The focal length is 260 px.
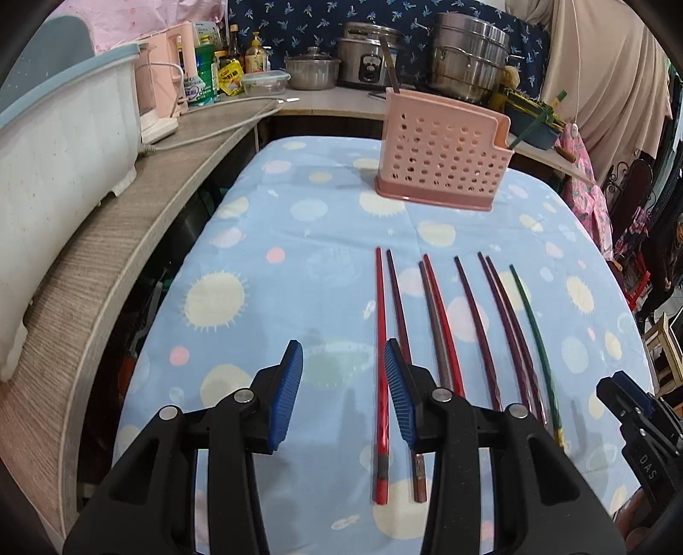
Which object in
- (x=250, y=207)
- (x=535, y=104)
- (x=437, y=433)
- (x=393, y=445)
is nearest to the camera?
(x=437, y=433)

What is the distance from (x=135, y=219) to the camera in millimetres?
202

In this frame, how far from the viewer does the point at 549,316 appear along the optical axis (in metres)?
0.231

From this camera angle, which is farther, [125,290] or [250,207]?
[250,207]

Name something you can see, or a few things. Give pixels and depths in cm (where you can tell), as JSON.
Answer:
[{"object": "rice cooker", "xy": [367, 56], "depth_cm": 62.1}, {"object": "blue patterned tablecloth", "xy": [299, 265], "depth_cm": 25.9}, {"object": "wooden counter", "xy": [128, 222], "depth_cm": 19.9}, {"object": "pink kettle", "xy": [171, 81], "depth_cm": 37.1}, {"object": "white tub", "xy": [56, 141]}, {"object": "pink perforated utensil holder", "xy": [444, 158], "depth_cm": 29.3}]

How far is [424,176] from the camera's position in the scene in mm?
317

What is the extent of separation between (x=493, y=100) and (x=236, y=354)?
1135 mm

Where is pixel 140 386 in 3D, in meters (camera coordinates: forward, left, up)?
(0.162, 0.174, -0.095)

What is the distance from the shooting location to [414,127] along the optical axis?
10.56 inches

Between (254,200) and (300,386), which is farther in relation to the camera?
(254,200)

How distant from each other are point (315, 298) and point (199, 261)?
5.40 inches

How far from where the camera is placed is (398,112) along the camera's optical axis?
257 mm

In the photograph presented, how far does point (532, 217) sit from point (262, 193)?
0.436 meters

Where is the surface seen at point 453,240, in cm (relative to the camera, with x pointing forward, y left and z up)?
(29.5, -13.4, 4.3)

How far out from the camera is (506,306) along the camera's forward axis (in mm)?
238

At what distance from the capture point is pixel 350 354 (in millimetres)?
203

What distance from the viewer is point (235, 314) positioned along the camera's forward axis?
0.219 metres

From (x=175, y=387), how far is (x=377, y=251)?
0.773 feet
